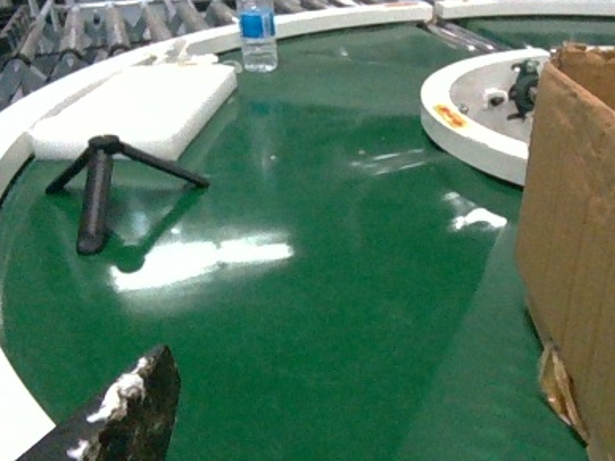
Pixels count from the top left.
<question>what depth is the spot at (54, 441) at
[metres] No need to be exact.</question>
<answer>0.08 metres</answer>
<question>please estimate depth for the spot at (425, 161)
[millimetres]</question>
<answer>768 millimetres</answer>
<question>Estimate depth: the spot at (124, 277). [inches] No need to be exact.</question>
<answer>23 inches</answer>
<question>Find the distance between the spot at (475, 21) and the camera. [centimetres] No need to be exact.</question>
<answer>146 centimetres</answer>
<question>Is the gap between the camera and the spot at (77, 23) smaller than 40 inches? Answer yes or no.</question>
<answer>no</answer>
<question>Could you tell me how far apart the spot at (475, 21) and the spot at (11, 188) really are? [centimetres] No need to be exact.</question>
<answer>111 centimetres</answer>
